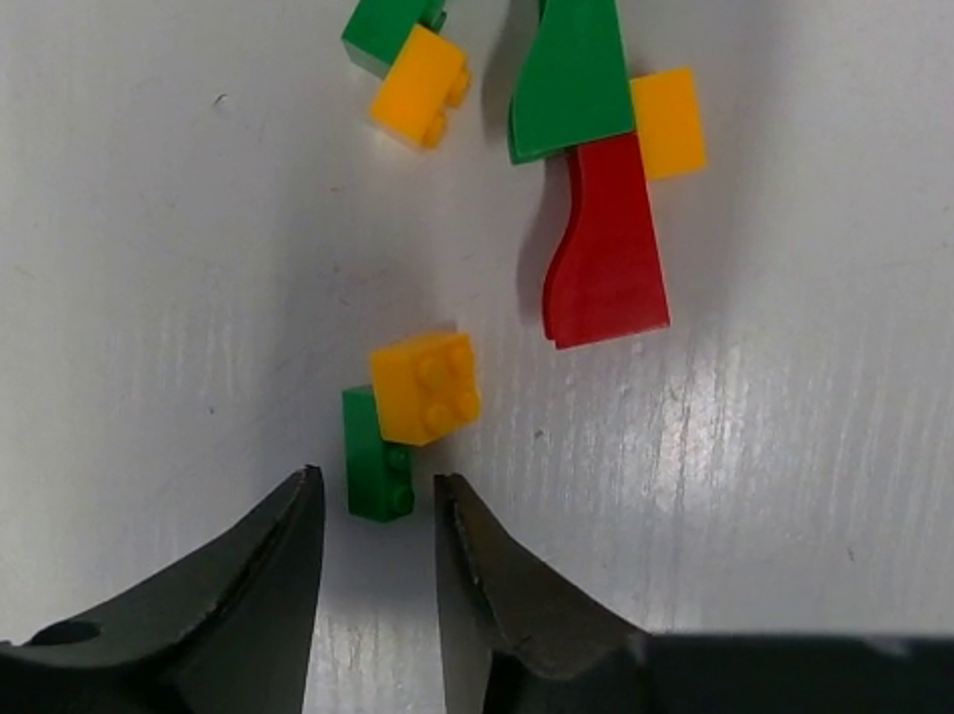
Operator: From the viewpoint of someone standing in front of the camera but facing away from the lens, on which side, right or left, does the small green brick at (381, 493) sit relative to the orange-yellow lego at (667, 111)?
Robot: left
Operator: If the orange-yellow lego at (667, 111) were dragged vertically to the bottom of the photo, would the bottom-right quarter contain it?
Robot: yes
